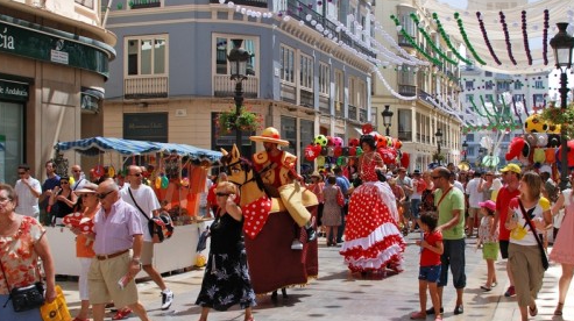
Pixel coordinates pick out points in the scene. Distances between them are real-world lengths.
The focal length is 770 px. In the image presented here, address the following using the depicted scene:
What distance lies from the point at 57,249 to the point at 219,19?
19.1 meters

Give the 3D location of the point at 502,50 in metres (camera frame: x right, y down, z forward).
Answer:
(5.87, -3.00, 20.71)

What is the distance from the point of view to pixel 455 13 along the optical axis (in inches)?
662

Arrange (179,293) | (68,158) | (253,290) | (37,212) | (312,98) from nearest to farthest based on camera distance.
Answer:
(253,290), (179,293), (37,212), (68,158), (312,98)

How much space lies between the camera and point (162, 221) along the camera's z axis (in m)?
9.35

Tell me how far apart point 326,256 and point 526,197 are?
707 centimetres

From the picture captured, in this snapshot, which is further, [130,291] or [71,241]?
[71,241]

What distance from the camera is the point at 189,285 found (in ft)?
36.2

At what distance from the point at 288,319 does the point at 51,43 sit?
9507 millimetres

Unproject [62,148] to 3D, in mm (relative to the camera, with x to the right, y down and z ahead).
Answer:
(-4552, -249, 15919)

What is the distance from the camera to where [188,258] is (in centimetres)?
1239

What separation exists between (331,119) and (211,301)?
29421mm

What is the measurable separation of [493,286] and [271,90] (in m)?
19.7

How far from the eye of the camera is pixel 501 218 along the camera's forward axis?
32.1 feet

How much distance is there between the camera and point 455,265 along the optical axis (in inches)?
349

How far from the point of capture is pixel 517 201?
827 centimetres

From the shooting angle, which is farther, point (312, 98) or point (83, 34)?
point (312, 98)

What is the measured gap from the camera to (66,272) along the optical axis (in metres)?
11.1

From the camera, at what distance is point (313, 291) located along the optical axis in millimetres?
10546

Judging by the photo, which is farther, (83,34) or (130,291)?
(83,34)

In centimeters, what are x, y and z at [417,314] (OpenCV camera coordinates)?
(146, 172, 855)

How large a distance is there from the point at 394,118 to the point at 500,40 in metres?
36.2

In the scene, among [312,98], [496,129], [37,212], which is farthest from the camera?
[496,129]
